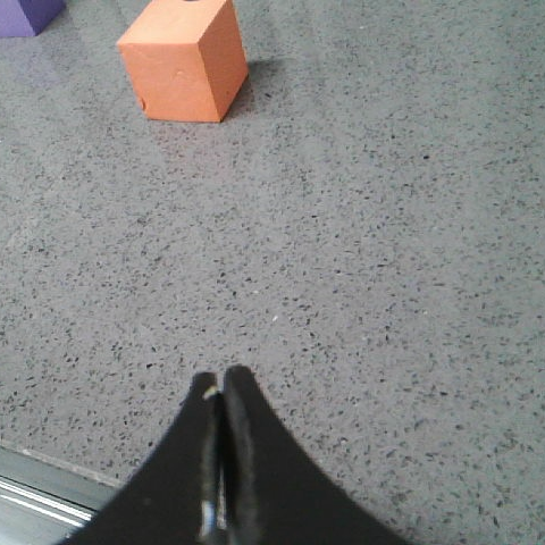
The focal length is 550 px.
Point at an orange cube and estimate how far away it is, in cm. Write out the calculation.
Pixel: (184, 59)
Edges: (123, 61), (245, 61)
Size in pixels = 245 − 123 = 122 px
True size ≈ 8.4 cm
Depth = focal length × true size ÷ size in pixels = 550 × 8.4 ÷ 122 = 37.9 cm
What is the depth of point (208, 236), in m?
0.304
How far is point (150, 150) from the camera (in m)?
0.372
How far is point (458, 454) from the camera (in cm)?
19.8
